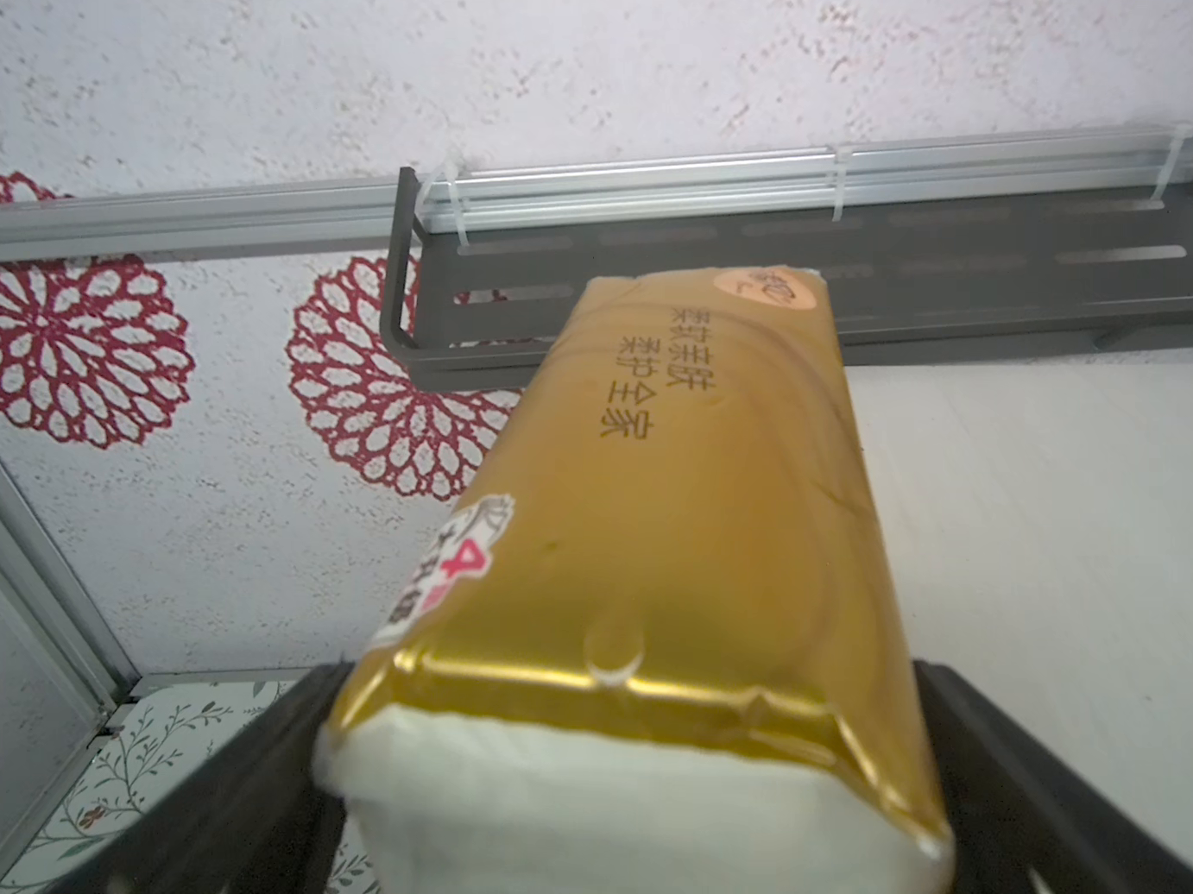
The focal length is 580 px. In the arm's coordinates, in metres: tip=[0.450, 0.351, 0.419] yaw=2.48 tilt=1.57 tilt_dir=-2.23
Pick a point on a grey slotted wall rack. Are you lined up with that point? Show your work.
Grey slotted wall rack: pixel (885, 268)
Spot straight below the gripper: (664, 871)
Gap right in the image ≈ 0.146 m
Gap up in the image ≈ 0.275 m
Image right, in the arm's axes = (cos(yaw), sin(yaw)) = (cos(2.48), sin(2.48)) = (-0.789, 0.614)
Image up, in the arm's axes = (-sin(yaw), cos(yaw)) = (-0.614, -0.789)
Move = gap right × image right + gap up × image up = 0.146 × (-0.789, 0.614) + 0.275 × (-0.614, -0.789) = (-0.284, -0.127) m
New position = tip + move = (0.450, 0.351) + (-0.284, -0.127) = (0.166, 0.224) m
Distance to move = √((-0.284)² + (-0.127)²) = 0.311 m
Lined up (within 0.02 m)? 0.311 ≥ 0.02, so no
